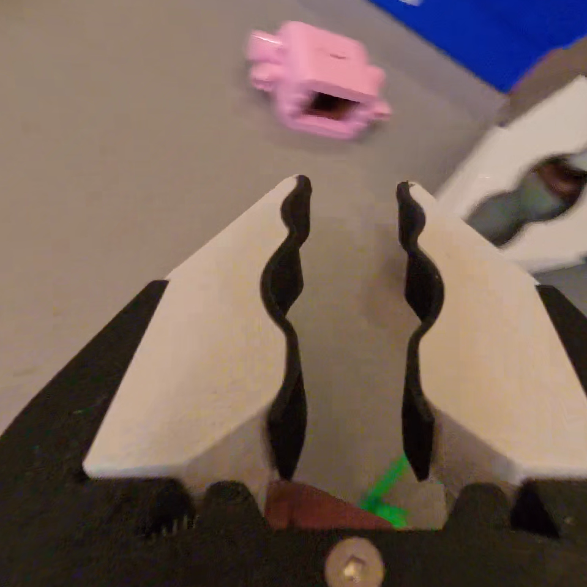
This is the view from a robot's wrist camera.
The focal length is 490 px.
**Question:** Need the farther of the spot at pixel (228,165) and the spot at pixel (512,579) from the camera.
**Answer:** the spot at pixel (228,165)

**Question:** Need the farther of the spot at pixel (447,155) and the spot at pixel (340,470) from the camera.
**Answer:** the spot at pixel (447,155)

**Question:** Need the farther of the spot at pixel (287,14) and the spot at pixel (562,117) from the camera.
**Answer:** the spot at pixel (287,14)

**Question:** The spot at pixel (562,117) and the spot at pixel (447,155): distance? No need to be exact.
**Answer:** around 12 cm

